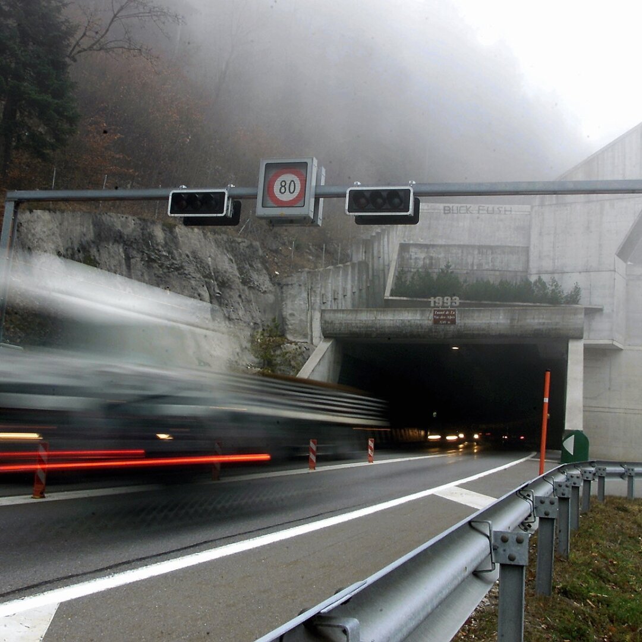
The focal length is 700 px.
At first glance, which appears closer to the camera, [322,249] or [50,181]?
[50,181]

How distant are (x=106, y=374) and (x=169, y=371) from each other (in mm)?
1063

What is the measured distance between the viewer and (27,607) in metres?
5.09

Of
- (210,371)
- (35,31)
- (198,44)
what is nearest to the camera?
(210,371)

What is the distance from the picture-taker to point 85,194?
48.6ft

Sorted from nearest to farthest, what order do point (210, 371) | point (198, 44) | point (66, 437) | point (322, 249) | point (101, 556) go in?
1. point (101, 556)
2. point (66, 437)
3. point (210, 371)
4. point (322, 249)
5. point (198, 44)

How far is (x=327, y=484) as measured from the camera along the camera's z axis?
48.0 feet

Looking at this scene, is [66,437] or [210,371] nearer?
[66,437]

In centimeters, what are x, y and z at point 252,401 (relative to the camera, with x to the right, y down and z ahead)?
(-107, 125, 1095)

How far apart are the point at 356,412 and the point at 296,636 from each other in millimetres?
17876

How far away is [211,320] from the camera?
514 inches

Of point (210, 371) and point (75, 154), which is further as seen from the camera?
point (75, 154)

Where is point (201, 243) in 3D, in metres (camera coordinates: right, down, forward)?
(-6.77, -4.38, 39.78)

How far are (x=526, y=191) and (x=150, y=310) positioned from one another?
7.49m

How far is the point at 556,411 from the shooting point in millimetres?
58500

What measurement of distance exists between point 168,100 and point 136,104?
2.29m

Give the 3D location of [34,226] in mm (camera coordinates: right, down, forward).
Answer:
(-11897, -3908, 29203)

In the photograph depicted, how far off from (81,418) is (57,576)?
241 centimetres

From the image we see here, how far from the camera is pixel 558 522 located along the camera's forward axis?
771 cm

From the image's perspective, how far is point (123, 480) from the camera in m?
8.71

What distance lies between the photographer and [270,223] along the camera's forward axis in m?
14.6

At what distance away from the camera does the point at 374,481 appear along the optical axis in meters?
15.9

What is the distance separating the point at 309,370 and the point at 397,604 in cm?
3283
